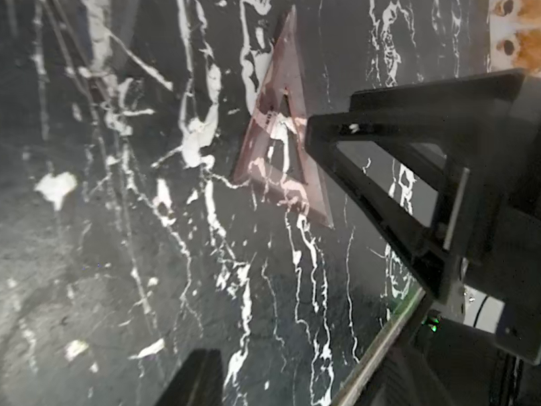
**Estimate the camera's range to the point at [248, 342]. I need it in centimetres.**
Around 22.9 centimeters

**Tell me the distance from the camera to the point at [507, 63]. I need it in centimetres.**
Around 53.1 centimeters

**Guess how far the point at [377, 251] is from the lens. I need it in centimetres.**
Around 32.1 centimeters

